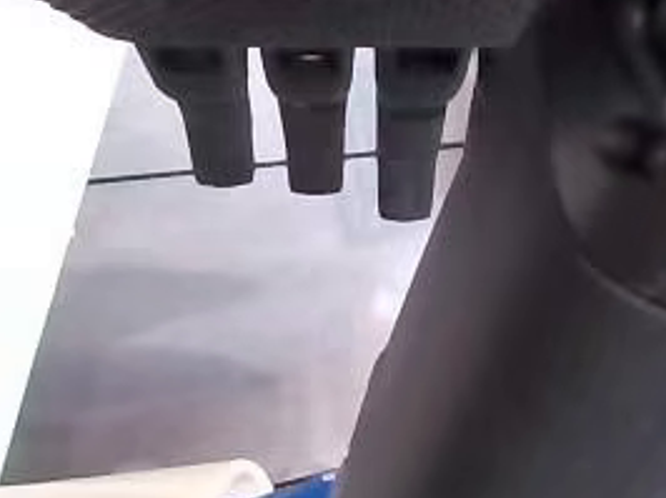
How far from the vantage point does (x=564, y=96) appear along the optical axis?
5.2 centimetres

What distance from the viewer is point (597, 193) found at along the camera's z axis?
0.050 metres

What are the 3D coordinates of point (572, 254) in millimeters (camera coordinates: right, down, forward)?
(17, 0, 53)

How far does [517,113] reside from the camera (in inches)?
2.21

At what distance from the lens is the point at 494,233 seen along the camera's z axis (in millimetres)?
59

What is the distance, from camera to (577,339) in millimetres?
55

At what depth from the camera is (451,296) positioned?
65 mm

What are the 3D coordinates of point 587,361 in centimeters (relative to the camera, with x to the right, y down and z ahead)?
(1.9, 0.9, 5.6)

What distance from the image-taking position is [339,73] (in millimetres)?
131

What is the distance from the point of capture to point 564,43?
0.173 feet

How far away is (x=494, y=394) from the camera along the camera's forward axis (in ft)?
0.204
